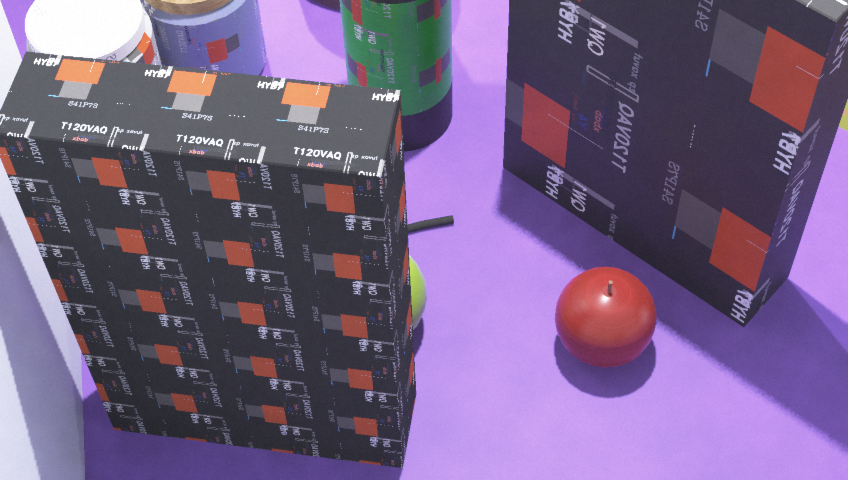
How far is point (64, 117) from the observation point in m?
0.67

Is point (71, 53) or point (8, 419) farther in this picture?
point (71, 53)

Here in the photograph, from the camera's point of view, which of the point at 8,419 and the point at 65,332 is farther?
the point at 65,332

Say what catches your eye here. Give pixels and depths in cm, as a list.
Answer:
- box (224,249): 71.4 cm

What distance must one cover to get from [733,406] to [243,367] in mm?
318

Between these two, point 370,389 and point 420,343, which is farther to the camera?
point 420,343

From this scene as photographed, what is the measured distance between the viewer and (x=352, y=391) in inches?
32.01

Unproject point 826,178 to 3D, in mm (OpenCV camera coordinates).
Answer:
(288, -44, 1010)

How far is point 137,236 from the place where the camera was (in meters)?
0.72

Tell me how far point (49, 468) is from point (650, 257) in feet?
1.38

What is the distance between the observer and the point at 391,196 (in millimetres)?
687

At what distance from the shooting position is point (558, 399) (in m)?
0.91

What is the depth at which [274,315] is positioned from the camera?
0.76 meters

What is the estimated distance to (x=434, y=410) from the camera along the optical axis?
907 millimetres

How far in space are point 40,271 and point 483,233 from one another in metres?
0.31

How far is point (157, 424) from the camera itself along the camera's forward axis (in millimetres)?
887

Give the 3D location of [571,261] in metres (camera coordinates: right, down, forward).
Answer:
(0.102, 0.015, 0.973)

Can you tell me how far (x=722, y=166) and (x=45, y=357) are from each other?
0.41 m
